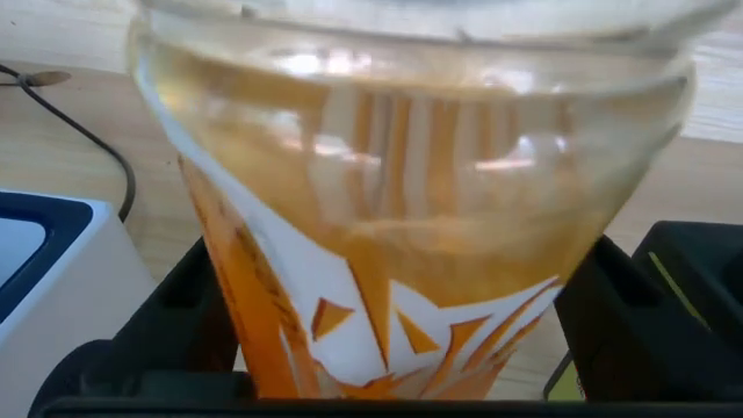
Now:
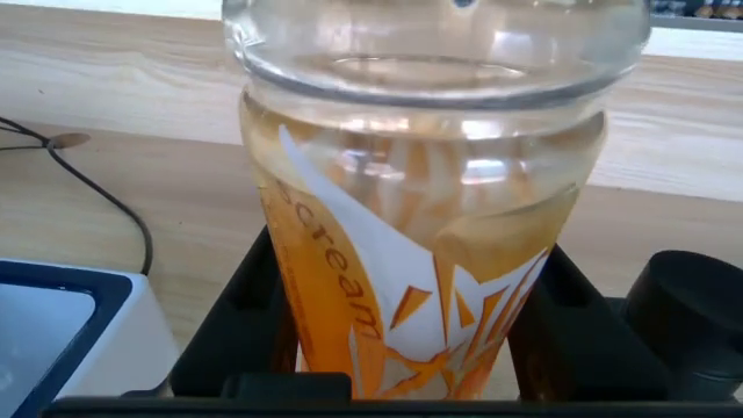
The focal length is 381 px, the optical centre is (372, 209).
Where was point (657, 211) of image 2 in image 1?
[698, 158]
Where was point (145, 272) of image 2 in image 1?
[127, 213]
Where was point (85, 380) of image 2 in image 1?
[27, 320]
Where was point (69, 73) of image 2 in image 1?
[41, 0]
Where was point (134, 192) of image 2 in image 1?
[117, 131]
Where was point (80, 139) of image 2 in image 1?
[60, 78]
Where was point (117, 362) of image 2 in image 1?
[74, 302]
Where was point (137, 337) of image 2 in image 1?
[101, 274]
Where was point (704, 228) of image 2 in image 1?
out of view
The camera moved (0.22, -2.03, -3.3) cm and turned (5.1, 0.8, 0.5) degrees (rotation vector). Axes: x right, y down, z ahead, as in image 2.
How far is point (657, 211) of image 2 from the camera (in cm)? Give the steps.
Match in image 1: (698, 158)
Lens distortion: small
With the camera's turn undone = (698, 158) rotated by (-5.1, -0.8, -0.5) degrees = (686, 190)
Parallax in x = 686 − 657 = 29 px
Pixels from centre = 686 − 372 = 314 px
Depth = (focal length × move right − pixels from centre × move ahead) / parallax = (381 × 0.22 − 314 × (-3.3)) / 29 = (83.82 − (-1036.2)) / 29 = 1120.02 / 29 = 38.6 cm
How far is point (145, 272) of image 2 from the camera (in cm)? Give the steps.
Match in image 1: (127, 213)
Lens distortion: small
With the camera's turn undone = (127, 213) rotated by (-5.1, -0.8, -0.5) degrees = (118, 249)
Parallax in x = 118 − 145 = -27 px
Pixels from centre = 118 − 372 = -254 px
Depth = (focal length × move right − pixels from centre × move ahead) / parallax = (381 × 0.22 − (-254) × (-3.3)) / (-27) = (83.82 − 838.2) / (-27) = -754.38 / (-27) = 27.9 cm
